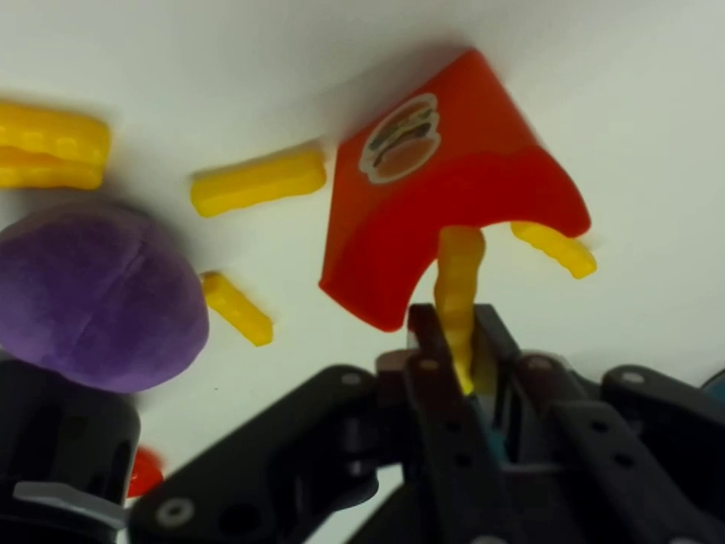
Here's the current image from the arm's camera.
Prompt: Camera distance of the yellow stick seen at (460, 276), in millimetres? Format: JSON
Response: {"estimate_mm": 156}

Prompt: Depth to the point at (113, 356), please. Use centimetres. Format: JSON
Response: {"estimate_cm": 20.4}

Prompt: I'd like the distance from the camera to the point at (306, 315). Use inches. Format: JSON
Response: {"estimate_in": 11.8}

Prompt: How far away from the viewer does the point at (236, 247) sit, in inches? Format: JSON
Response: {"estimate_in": 10.0}

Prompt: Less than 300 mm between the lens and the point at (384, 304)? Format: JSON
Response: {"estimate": true}

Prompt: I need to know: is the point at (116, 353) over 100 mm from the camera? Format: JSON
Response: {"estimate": true}

